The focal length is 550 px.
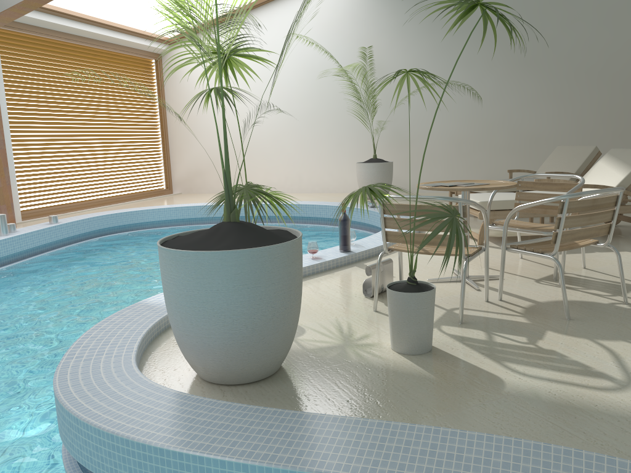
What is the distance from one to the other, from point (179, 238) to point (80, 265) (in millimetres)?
4257

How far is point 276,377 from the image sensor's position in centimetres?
252

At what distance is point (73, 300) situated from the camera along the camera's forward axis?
4860mm

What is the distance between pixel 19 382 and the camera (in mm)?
3183

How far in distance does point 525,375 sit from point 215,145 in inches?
398

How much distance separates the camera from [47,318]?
437cm

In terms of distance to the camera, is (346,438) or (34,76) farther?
(34,76)

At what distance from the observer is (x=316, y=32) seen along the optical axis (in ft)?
34.7

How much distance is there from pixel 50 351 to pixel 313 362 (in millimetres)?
2019

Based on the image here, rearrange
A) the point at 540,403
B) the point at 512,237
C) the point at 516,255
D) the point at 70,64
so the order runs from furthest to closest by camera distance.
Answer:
the point at 70,64, the point at 512,237, the point at 516,255, the point at 540,403

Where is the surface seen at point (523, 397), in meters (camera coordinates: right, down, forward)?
(0.85, 0.66, 2.24)

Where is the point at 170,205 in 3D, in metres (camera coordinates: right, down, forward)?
(-2.42, -0.52, 9.17)

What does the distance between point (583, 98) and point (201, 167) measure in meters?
7.57

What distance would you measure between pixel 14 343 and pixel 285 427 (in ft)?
9.12

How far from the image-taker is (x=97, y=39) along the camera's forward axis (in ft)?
32.5

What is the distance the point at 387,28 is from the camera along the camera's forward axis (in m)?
10.1

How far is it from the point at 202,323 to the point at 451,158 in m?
8.61

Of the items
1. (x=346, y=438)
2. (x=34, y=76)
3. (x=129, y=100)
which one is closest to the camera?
(x=346, y=438)

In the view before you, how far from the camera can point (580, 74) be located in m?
9.22

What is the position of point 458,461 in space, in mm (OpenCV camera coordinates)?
(439, 693, 1682)

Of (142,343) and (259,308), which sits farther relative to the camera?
(142,343)

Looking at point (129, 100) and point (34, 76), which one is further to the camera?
point (129, 100)

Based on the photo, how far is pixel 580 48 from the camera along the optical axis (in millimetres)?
9153
